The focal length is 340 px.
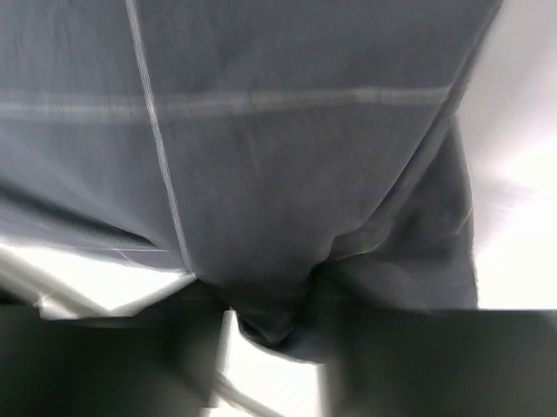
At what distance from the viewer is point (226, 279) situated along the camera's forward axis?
103mm

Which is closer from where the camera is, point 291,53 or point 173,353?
point 173,353

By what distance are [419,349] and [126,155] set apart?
0.10 meters

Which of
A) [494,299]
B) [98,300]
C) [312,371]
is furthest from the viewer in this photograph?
[98,300]

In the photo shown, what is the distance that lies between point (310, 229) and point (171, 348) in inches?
2.00

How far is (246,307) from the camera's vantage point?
104 millimetres

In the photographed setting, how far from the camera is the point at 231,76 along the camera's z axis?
9.0cm

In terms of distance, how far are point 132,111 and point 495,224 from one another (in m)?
0.18

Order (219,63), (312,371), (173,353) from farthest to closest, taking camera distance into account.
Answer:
(312,371)
(219,63)
(173,353)

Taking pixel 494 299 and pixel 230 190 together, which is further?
pixel 494 299

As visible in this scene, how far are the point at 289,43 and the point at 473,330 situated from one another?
0.265 feet

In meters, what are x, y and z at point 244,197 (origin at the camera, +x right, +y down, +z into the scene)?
(-0.011, -0.004, 0.096)

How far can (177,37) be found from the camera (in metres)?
0.09

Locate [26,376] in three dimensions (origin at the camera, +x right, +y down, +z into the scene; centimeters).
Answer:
(-2.7, 1.7, 3.5)

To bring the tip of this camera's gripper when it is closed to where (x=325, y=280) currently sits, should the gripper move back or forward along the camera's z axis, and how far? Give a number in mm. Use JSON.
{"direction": "back", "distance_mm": 48}

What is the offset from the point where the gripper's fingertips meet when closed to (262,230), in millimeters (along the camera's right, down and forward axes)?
(-1, -13, -51)

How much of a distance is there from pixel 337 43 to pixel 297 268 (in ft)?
0.21

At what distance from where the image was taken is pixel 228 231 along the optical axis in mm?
98

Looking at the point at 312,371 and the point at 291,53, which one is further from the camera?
the point at 312,371

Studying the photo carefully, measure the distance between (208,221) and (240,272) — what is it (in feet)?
0.06

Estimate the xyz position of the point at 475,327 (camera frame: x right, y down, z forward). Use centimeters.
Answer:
(1.8, 1.1, 3.3)

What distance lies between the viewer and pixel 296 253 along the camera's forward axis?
103 millimetres

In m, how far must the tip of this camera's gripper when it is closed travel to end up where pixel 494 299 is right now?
0.13

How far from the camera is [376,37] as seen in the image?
0.301ft

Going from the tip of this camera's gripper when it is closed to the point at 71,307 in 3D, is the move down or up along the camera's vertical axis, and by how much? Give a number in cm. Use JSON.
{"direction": "down", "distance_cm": 9.9}

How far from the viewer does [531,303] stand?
0.609 feet

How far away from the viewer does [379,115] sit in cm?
10.1
